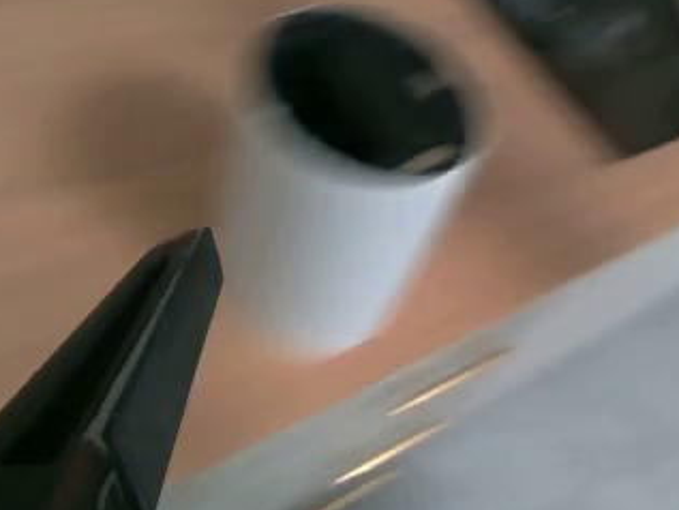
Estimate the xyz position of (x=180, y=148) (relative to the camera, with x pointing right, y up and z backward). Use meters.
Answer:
(-0.130, 0.088, -0.605)

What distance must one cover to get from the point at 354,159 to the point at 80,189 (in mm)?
276

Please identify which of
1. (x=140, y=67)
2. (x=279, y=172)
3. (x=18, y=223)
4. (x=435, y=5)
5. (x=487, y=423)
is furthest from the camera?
(x=487, y=423)

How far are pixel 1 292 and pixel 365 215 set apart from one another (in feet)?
0.890

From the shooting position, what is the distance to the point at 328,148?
37.6cm

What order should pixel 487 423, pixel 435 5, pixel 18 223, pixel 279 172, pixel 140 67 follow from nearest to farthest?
pixel 279 172 → pixel 18 223 → pixel 140 67 → pixel 435 5 → pixel 487 423

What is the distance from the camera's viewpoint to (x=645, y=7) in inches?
38.43

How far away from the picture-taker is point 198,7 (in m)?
0.711

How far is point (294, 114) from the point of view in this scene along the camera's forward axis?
0.385 metres

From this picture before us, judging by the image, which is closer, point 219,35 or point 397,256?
point 397,256

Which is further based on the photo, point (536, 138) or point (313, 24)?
point (536, 138)

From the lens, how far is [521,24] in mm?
855

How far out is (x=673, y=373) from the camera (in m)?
1.641

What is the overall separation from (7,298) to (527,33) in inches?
25.55

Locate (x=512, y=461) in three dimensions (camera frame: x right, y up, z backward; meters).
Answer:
(0.360, -0.432, -1.406)

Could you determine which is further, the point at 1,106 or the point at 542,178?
the point at 542,178

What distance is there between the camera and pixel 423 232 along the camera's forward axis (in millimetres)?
418

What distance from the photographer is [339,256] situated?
410 millimetres

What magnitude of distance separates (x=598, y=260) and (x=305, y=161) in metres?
0.421

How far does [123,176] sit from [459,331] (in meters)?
0.297

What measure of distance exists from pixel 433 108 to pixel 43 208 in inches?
11.97

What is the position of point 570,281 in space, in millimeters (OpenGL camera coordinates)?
(221, -26, -647)

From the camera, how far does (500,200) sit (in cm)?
67.7
